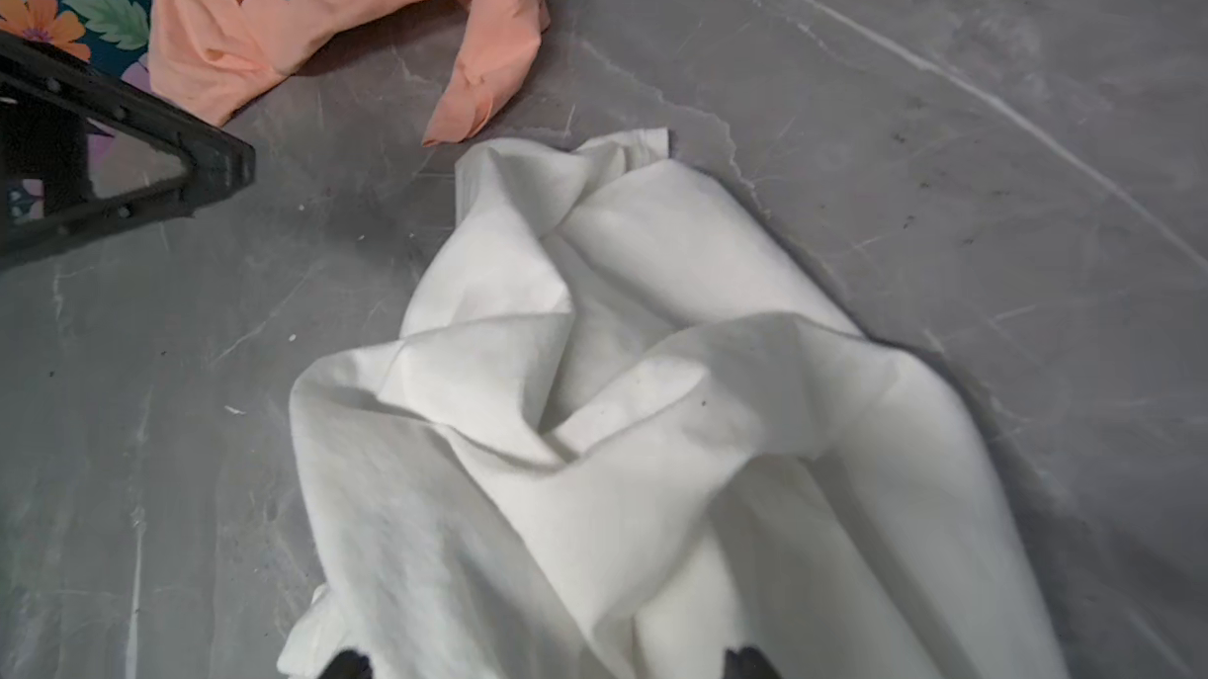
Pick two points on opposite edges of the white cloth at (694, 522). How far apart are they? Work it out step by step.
Actual size ≈ 21.8 cm
Opposite edges: (311, 522), (1012, 522)
Size in the image = 1012 − 311 = 701 px
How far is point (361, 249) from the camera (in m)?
0.417
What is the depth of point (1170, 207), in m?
0.259
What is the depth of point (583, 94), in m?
0.411
